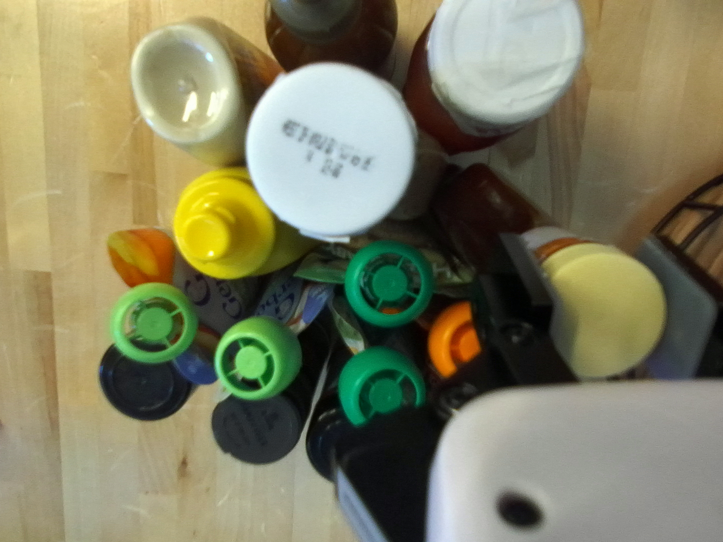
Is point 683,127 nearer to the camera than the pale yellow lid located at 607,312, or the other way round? Should be the pale yellow lid located at 607,312.
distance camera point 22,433 Estimated at 38.7 centimeters.
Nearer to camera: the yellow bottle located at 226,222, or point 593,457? It looks like point 593,457 is nearer.
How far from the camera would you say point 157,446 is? Roughly 38.3 centimeters from the viewpoint.
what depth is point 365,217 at It's roughly 13.0 centimeters from the lens.
